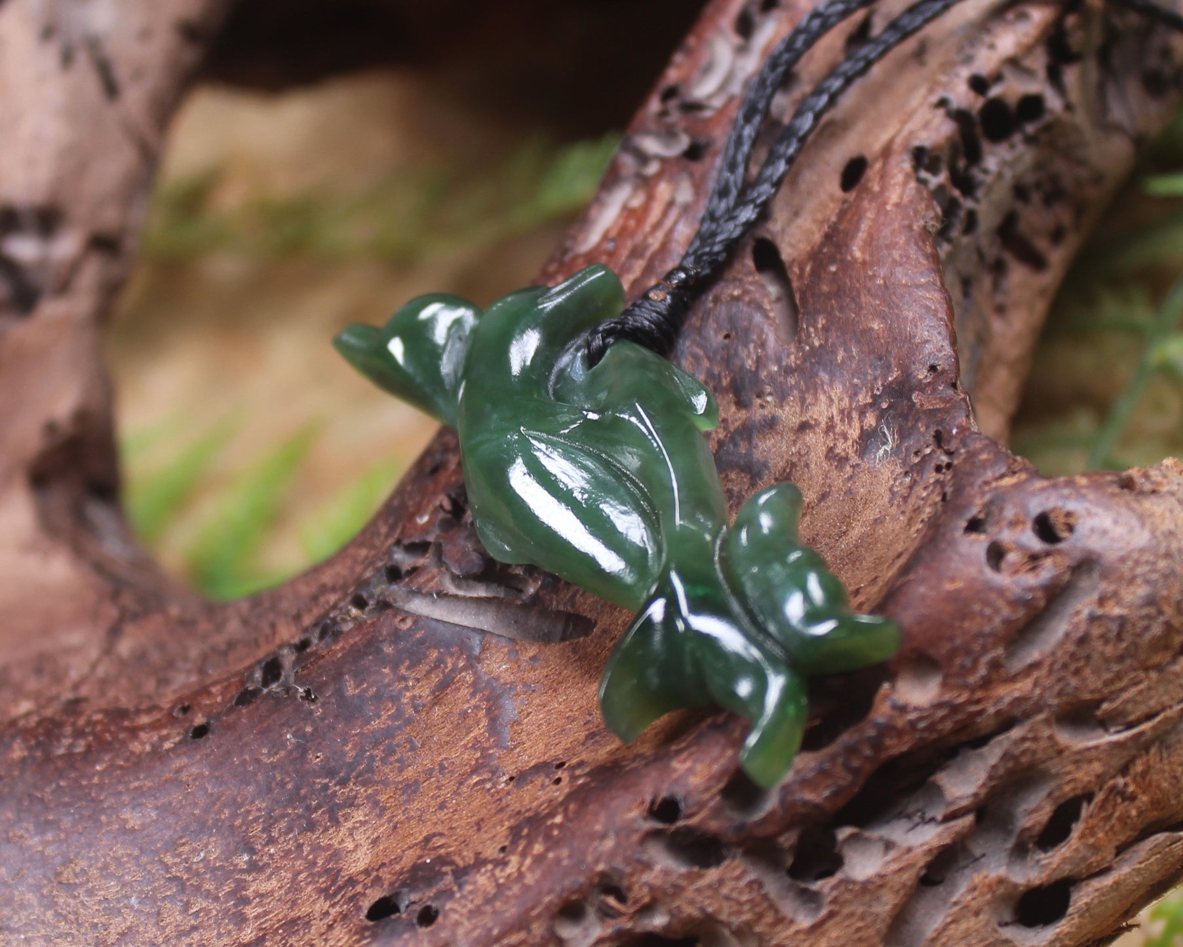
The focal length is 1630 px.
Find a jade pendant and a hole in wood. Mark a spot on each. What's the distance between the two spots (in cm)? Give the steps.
Jade pendant: at (628, 507), depth: about 9.9 cm
Hole in wood: at (776, 284), depth: about 11.6 cm
Difference across the image: about 1.9 cm
Depth difference = 11.6 - 9.9 = 1.7 cm
Straight-line distance = sqrt(difference across the image^2 + depth difference^2) = sqrt(1.9^2 + 1.7^2) = 2.5 cm
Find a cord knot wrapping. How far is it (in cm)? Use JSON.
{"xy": [649, 316], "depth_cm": 10.9}
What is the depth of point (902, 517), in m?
0.101
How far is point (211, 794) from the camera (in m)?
0.109
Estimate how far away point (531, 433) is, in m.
0.103
